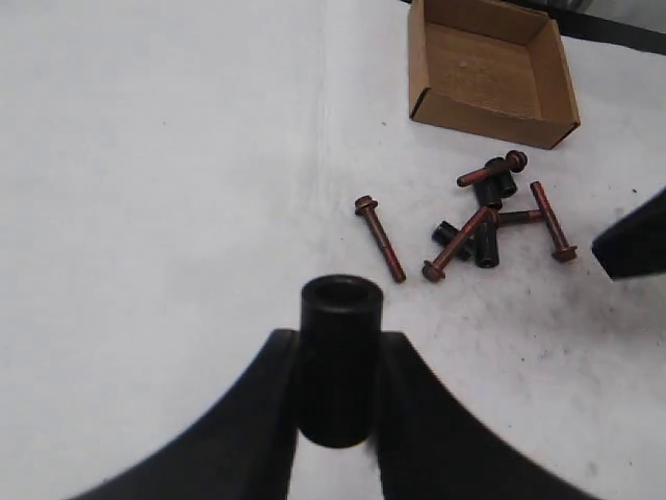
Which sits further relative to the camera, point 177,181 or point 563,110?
point 563,110

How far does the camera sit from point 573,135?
528mm

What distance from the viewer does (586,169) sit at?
0.51 m

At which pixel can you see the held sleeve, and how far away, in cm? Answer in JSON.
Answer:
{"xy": [342, 314], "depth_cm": 10.3}

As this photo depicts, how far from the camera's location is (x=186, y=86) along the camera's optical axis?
1.432 ft

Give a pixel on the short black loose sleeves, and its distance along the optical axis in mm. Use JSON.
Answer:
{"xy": [488, 243], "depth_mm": 413}

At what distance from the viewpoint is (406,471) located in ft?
0.26

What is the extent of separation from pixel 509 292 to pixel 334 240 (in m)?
0.15

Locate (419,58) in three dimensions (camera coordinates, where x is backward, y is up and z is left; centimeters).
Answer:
(-48.2, 15.8, -8.0)

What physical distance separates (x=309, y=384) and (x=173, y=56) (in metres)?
0.41

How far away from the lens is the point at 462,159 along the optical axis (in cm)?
47.4

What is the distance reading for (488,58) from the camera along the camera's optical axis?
553mm

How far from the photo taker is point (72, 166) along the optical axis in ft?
1.23

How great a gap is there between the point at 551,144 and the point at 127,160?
38.2cm

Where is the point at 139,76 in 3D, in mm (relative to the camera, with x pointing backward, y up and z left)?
(-430, 125, 161)

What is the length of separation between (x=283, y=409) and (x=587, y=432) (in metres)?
0.36

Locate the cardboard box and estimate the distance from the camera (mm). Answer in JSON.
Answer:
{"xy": [489, 117], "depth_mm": 468}

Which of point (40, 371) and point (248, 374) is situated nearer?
point (248, 374)

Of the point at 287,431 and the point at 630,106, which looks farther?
the point at 630,106

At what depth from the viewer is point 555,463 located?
35.4 centimetres
